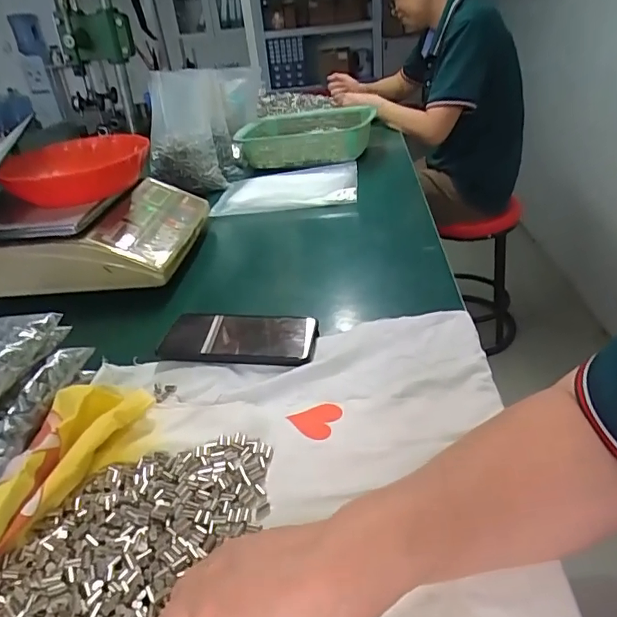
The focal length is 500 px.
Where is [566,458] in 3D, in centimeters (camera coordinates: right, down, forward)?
(14.8, 8.6, 28.9)

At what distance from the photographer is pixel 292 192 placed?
0.901 meters

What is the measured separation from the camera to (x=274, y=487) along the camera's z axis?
1.238ft

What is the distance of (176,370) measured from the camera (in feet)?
1.679

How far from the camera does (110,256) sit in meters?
0.632

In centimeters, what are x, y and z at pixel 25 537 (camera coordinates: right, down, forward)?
(-20.3, 16.4, 36.0)

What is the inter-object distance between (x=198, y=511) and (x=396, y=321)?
10.96 inches

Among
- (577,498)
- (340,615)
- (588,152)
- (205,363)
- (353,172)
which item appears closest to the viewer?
(340,615)

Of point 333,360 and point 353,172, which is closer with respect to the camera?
point 333,360

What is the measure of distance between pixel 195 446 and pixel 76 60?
1.376m

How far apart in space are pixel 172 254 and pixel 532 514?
536mm

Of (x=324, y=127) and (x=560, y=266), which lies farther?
(x=560, y=266)

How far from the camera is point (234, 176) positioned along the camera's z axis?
1.090 metres

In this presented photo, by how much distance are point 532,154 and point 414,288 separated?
0.964m

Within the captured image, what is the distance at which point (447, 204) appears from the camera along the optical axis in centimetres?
143.0

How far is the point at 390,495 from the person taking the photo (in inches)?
10.83

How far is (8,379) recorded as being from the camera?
40.1 centimetres

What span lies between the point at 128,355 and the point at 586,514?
1.875 feet

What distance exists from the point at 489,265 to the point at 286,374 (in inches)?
61.61

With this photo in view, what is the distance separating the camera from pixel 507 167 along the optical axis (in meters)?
1.434

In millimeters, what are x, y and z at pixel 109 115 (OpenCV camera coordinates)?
(-612, -594, 1543)

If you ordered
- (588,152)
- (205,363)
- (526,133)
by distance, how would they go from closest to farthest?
(205,363), (526,133), (588,152)

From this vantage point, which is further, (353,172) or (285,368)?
(353,172)
